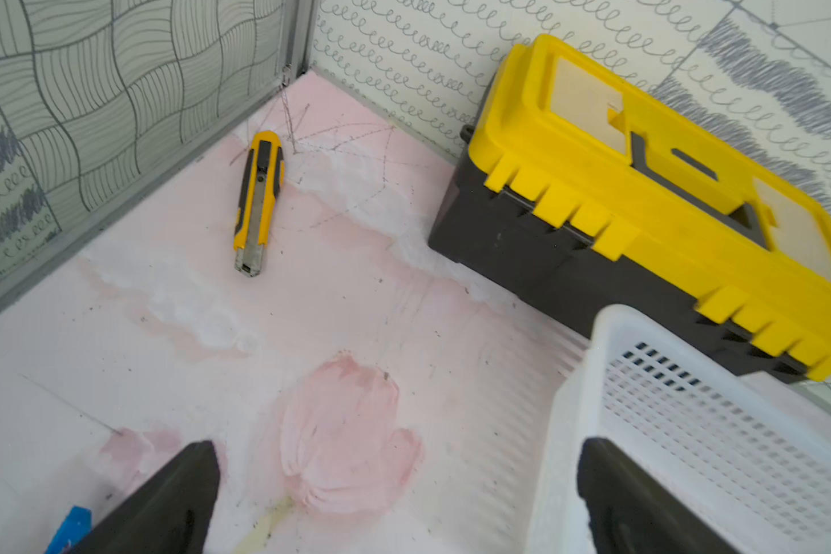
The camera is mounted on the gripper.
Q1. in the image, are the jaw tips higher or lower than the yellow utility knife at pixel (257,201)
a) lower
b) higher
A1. a)

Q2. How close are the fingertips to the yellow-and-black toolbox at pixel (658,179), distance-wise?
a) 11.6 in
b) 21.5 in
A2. a)

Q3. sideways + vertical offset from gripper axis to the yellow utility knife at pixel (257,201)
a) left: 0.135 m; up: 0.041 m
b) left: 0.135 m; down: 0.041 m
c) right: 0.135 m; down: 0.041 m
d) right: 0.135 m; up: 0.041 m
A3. b)

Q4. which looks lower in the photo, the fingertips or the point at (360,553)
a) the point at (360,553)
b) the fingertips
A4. a)

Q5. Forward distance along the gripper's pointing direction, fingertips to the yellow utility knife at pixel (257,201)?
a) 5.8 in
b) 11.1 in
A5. b)

